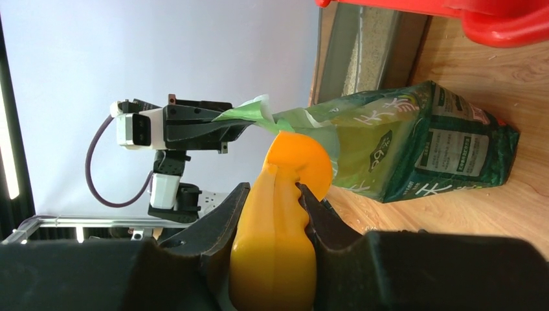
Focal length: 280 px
Seen from the camera, the bag located at <414, 149> lies at a depth of 31 cm.
Seen from the camera, point <237, 262> lies at a depth of 7 cm.
Seen from the camera, the scoop handle located at <275, 253> lies at a depth of 7 cm.
Seen from the camera, point <111, 186> lies at a depth of 101 cm.
Seen from the camera, point <235, 102> lies at a depth of 99 cm.
Seen from the camera, point <153, 66> lies at a depth of 90 cm.
The nearer to the camera, of point <259, 164> and point <133, 117>, is point <133, 117>.
As the crow flies, the bag located at <414, 149> to the scoop handle located at <275, 253> is 28 cm.
